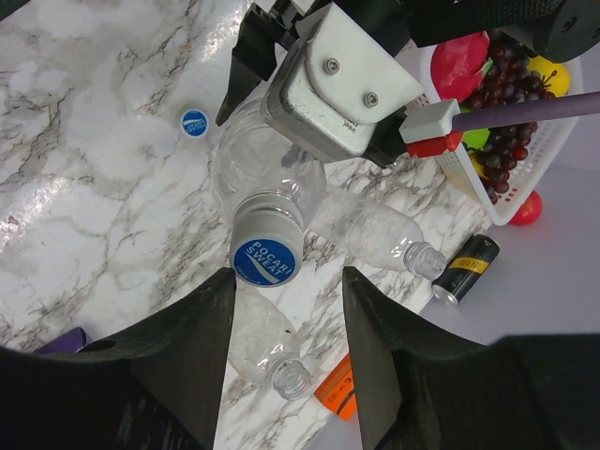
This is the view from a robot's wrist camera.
<question>Suppose the picture is rotated 180 degrees. Which side of the gripper would the bottle seen at (x=376, y=233) then be on, right or left?</question>
<answer>Left.</answer>
<question>If a depth image from this camera shows near things brighter, would the bottle seen at (x=376, y=233) appear brighter than the cap seen at (x=267, y=239)?</question>
<answer>No.</answer>
<question>Placing cropped thumbnails of the bottle seen at (x=376, y=233) and the cap seen at (x=267, y=239) side by side in their original left-to-right order, which would be at the left end, the cap seen at (x=267, y=239) or the bottle seen at (x=376, y=233)?</question>
<answer>The cap.</answer>
<question>To focus on the cap seen at (x=267, y=239) instead of the bottle seen at (x=376, y=233), should a photographer set the lens nearer or farther?</question>
<answer>Nearer.</answer>
